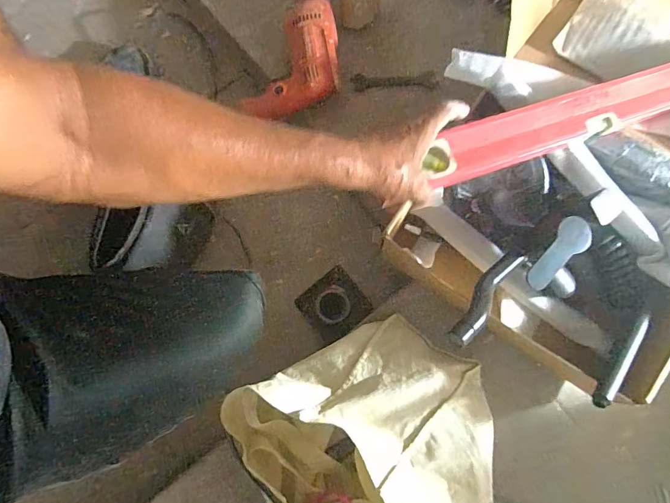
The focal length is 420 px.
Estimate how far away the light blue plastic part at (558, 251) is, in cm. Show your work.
Opposite edges: (585, 220), (536, 292)
Actual size: about 9.7 cm
Apparent size = sqrt((585 - 536)^2 + (292 - 220)^2) = 87 px
Depth = focal length * actual size / apparent size = 420 * 9.7 / 87 = 46.8 cm
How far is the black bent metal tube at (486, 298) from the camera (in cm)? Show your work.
Opposite edges: (512, 253), (455, 344)
Actual size: about 13.0 cm
Apparent size = sqrt((512 - 455)^2 + (344 - 253)^2) = 107 px
Depth = focal length * actual size / apparent size = 420 * 13.0 / 107 = 51.0 cm
